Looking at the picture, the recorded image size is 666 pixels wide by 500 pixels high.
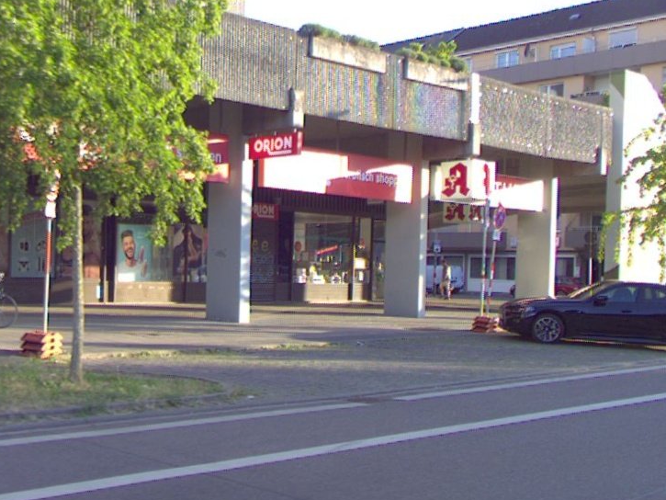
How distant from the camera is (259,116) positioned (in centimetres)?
2177

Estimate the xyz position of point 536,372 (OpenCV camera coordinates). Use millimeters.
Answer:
(3239, 1964, 16332)

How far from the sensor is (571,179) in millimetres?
40120

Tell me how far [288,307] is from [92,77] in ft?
58.9

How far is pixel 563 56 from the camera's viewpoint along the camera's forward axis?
65.5m

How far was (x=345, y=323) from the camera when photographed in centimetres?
2263

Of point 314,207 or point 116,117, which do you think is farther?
point 314,207

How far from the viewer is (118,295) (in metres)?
26.0

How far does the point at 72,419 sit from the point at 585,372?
978cm

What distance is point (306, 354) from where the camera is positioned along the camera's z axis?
53.9ft

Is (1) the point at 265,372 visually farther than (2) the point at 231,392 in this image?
Yes

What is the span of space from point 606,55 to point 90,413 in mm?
59063

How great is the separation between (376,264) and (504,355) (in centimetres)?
1694

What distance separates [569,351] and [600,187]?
70.9ft

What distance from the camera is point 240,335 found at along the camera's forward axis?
1842 centimetres

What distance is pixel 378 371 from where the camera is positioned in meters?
14.8

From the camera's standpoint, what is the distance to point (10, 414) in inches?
352

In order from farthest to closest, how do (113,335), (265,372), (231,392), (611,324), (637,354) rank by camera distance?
(611,324) → (637,354) → (113,335) → (265,372) → (231,392)

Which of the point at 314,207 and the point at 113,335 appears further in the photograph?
the point at 314,207

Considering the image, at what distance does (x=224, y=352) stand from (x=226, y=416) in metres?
5.98

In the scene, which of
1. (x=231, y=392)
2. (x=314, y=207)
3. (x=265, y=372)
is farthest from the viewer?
(x=314, y=207)

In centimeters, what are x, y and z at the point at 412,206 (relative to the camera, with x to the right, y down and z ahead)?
(217, -122, 2788)

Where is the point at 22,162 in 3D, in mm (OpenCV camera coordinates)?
(-3619, -1014, 10327)
